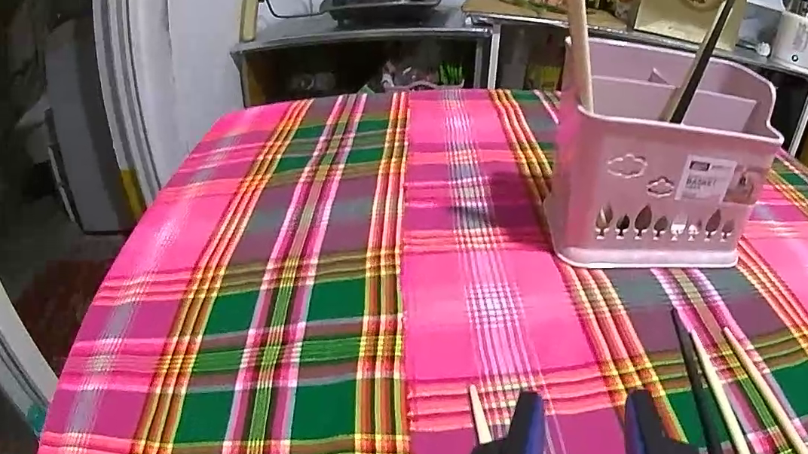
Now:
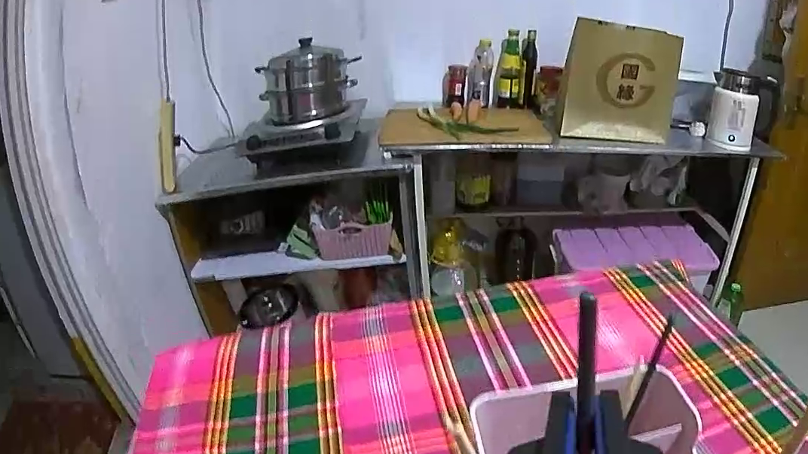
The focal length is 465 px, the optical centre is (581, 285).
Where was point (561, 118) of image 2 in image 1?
[636, 15]
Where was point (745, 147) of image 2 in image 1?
[807, 69]
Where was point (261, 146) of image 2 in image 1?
[346, 3]
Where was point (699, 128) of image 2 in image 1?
[765, 48]
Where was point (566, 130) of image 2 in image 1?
[639, 25]
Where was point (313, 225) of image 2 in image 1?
[385, 82]
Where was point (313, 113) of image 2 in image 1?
out of view
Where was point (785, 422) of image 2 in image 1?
out of view
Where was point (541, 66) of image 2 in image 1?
out of view
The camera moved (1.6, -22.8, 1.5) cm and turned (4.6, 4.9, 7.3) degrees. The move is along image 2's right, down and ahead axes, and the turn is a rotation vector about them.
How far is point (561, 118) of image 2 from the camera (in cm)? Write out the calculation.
Match in image 1: (636, 15)
Lens distortion: too large to triangulate
Depth by eye ≈ 117.3 cm
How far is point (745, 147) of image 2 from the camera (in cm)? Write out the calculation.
Match in image 1: (807, 69)
Lens distortion: too large to triangulate
Depth by eye ≈ 130.5 cm
